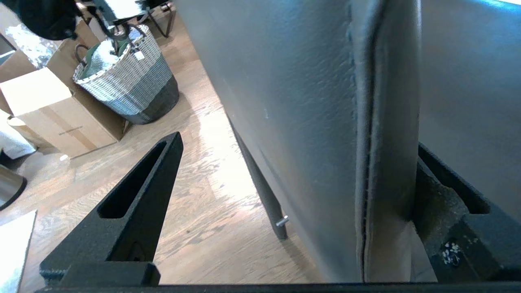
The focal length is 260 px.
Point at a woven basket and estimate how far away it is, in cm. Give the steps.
Pixel: (134, 86)
Endpoints: (101, 101), (166, 61)
Apparent size = sqrt((166 - 101)^2 + (101 - 61)^2) = 76 px
Physical size: about 37.7 cm
Distance from the camera = focal length * physical size / apparent size = 260 * 37.7 / 76 = 129.0 cm
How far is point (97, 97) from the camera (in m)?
1.23
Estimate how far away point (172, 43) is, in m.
2.06
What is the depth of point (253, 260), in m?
0.79
